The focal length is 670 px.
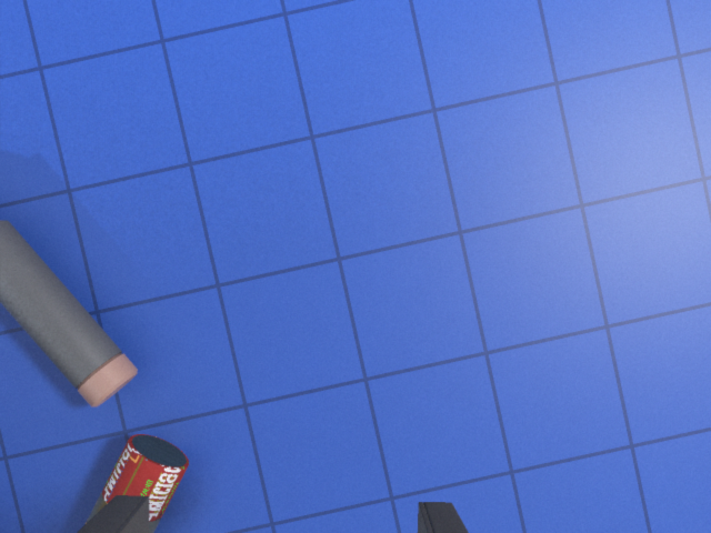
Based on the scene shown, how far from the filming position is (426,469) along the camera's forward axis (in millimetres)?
228

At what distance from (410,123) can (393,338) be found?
72 mm

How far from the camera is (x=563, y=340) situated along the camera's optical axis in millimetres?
227

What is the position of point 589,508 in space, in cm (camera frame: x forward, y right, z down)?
(22.9, 8.0, 8.2)

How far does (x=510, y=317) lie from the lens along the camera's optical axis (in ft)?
0.74

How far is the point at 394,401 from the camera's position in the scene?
22.8cm

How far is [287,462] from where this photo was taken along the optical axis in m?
0.23

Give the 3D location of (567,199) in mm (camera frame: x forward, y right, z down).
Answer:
(226, 71, -23)

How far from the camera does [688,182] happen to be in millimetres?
225

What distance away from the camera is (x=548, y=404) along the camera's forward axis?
228 mm

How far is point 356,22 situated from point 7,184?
5.07 inches

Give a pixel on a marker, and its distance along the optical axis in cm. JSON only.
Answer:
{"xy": [59, 321], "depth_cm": 20.9}

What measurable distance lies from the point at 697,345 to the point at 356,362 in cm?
11.6

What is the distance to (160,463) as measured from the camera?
0.21m

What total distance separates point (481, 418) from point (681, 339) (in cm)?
7.3
